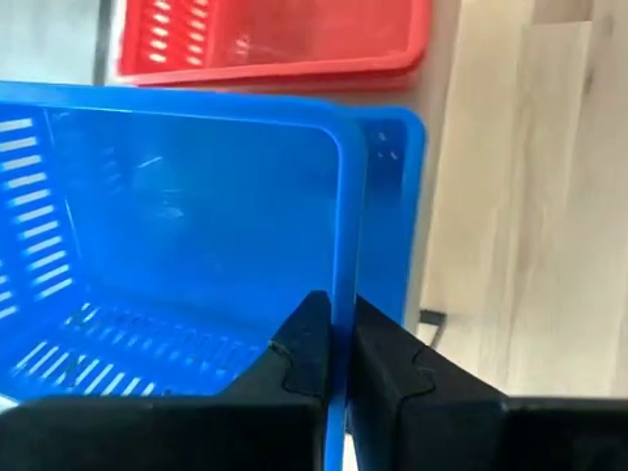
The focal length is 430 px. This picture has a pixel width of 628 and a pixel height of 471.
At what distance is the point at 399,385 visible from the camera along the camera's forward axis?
0.206 ft

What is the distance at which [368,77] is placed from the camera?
174 millimetres

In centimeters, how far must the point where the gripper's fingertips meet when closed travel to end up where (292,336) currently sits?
3.4

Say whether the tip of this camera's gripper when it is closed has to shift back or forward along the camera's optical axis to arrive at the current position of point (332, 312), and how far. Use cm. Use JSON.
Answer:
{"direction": "back", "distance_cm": 2.1}

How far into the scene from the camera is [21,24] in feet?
6.63

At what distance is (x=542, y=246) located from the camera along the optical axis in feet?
1.05

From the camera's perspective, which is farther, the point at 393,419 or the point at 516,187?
the point at 516,187

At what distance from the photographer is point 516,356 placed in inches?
12.80

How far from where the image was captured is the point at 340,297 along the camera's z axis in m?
0.09

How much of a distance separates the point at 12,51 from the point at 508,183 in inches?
99.68

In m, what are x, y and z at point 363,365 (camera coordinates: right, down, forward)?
(0.009, 0.024, 0.079)

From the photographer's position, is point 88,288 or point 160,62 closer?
point 88,288

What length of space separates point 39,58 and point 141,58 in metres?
2.23

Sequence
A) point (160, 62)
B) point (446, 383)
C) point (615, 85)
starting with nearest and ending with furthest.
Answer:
point (446, 383) < point (160, 62) < point (615, 85)

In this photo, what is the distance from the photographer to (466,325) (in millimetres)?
341

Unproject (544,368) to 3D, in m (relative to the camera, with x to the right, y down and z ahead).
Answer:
(0.172, 0.099, 0.317)

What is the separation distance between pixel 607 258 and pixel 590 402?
325 millimetres

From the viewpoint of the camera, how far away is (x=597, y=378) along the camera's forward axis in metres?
0.30

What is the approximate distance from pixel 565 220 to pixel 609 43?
129 millimetres

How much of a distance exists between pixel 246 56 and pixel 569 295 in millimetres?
280

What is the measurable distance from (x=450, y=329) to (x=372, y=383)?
0.29m

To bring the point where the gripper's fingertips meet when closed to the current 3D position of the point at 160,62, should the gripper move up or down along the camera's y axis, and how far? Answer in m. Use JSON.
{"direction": "up", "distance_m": 0.120}

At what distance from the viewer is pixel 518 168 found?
0.33m

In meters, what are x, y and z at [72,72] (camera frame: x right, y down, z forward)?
(-1.080, -0.728, 1.855)

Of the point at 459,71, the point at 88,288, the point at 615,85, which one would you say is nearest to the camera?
the point at 88,288

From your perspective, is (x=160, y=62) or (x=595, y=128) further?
(x=595, y=128)

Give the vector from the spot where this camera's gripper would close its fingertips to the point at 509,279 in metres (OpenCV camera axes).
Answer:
(0.143, 0.014, 0.220)
